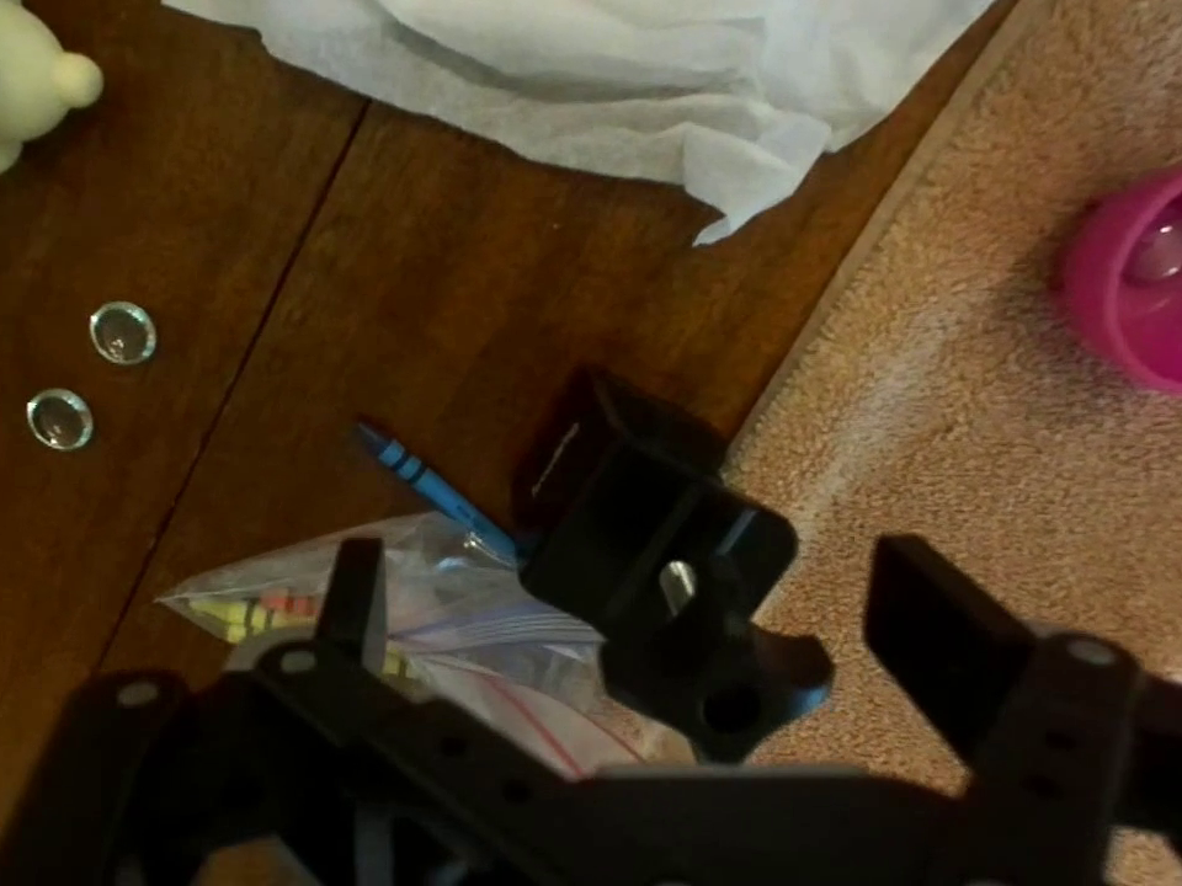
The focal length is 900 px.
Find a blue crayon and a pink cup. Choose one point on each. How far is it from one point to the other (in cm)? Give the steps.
Blue crayon: at (387, 450), depth ≈ 27.2 cm
Pink cup: at (1153, 262), depth ≈ 24.7 cm
Difference in the image plane ≈ 21.7 cm
Depth difference = 27.2 − 24.7 = 2.5 cm
Distance = √(difference in the image plane² + depth difference²) = √(21.7² + 2.5²) = 21.8 cm
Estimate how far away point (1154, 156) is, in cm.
24.2
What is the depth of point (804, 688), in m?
0.167
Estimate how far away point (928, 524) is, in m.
0.282
